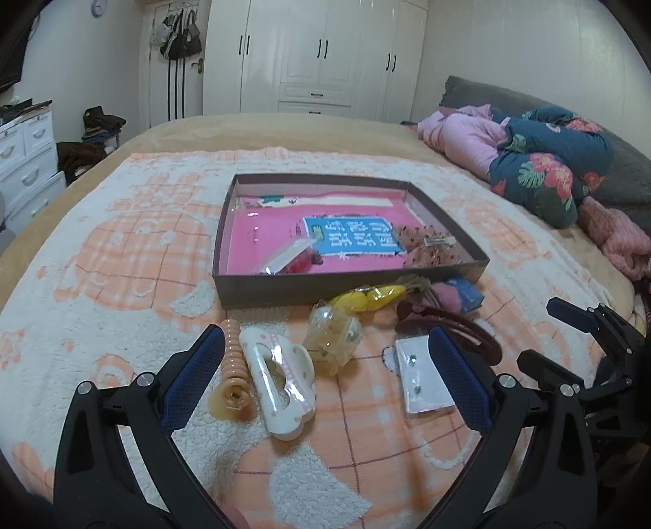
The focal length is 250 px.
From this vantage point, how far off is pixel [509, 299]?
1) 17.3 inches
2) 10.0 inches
2)
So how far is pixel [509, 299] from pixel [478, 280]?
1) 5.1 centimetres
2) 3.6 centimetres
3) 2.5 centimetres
1)
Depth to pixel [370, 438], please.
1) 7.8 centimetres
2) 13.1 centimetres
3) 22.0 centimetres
2)
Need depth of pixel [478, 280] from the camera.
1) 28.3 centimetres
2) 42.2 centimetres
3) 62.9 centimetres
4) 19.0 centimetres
1)
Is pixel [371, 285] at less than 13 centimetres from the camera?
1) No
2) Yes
1)
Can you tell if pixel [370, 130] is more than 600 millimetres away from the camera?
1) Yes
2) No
1)
